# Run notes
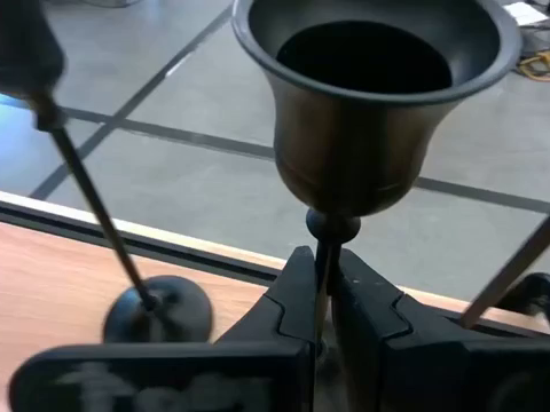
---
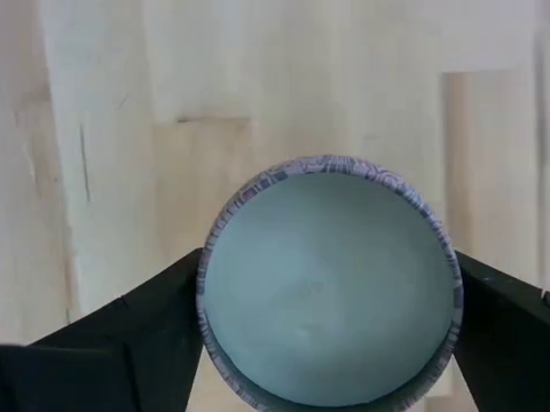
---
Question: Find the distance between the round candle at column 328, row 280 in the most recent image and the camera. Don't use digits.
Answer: Nine centimetres.

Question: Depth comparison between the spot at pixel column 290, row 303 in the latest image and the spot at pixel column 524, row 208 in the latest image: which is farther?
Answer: The spot at pixel column 524, row 208 in the latest image.

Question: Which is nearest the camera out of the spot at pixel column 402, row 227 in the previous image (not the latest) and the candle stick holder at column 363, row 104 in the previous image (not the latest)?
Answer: The candle stick holder at column 363, row 104 in the previous image (not the latest).

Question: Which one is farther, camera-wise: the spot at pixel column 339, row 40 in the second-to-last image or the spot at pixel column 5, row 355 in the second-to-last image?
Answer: The spot at pixel column 5, row 355 in the second-to-last image.

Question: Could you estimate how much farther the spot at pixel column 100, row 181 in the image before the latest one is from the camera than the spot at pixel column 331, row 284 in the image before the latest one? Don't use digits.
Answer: One hundred fifty-one centimetres.

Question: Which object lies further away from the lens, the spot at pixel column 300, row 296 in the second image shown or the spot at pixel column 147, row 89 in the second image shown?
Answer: The spot at pixel column 147, row 89 in the second image shown.

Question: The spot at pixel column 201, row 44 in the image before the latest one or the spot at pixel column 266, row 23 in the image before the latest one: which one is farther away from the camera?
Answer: The spot at pixel column 201, row 44 in the image before the latest one.

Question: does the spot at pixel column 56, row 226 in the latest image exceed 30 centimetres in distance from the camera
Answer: No.

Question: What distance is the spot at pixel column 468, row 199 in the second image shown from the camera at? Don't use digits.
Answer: Seventeen centimetres.

